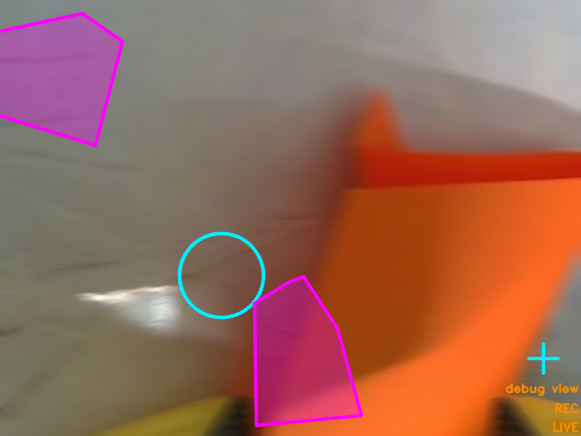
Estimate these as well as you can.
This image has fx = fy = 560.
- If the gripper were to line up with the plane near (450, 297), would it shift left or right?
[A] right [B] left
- [A]
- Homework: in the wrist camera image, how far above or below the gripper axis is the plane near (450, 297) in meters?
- Up 0.010 m.
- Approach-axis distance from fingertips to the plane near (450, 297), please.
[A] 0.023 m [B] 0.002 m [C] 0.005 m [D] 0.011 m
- [A]
